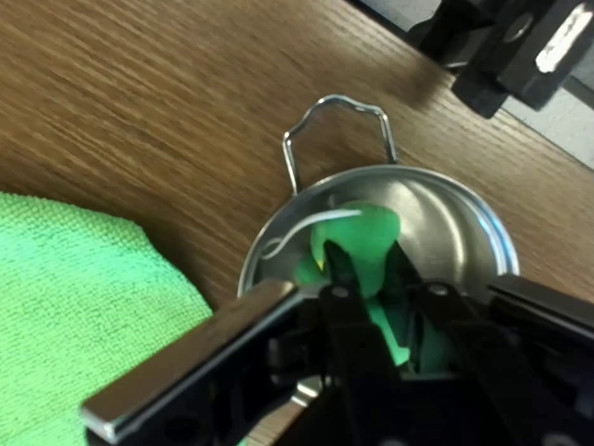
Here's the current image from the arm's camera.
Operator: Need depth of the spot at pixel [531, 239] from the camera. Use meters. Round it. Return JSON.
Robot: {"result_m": 0.20}
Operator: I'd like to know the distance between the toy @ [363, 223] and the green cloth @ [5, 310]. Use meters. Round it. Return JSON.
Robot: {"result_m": 0.15}
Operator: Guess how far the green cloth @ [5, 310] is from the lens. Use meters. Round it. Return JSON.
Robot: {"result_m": 0.19}
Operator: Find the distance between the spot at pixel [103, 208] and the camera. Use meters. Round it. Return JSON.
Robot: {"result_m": 0.19}
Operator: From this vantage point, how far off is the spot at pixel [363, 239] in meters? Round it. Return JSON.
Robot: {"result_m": 0.16}
